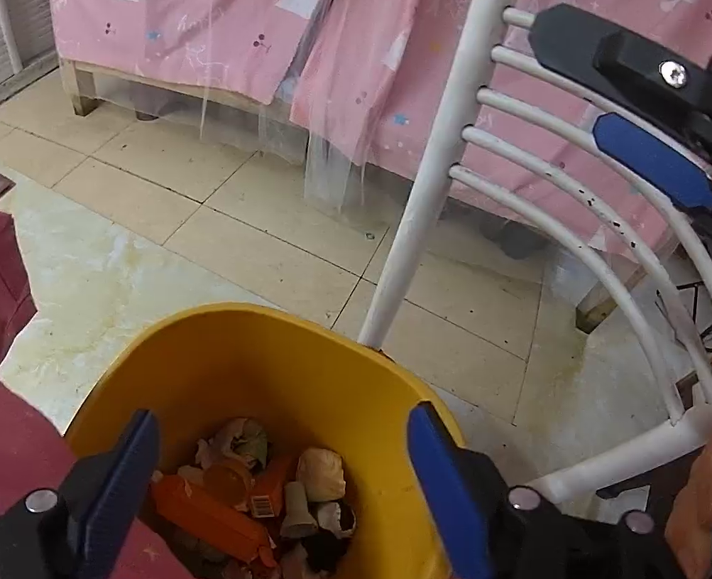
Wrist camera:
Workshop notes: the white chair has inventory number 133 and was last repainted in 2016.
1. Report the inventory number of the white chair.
The white chair's inventory number is 133.
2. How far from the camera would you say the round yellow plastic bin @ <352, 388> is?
11.8 inches
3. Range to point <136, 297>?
37.9 inches
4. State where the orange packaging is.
The orange packaging is inside the yellow bin, among other rubbish.
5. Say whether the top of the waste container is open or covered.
The top of the container is open, with its contents visible.
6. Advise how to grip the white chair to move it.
Grip a sturdy frame tube firmly.
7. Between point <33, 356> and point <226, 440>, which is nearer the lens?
point <226, 440>
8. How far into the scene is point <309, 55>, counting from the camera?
38.6 inches
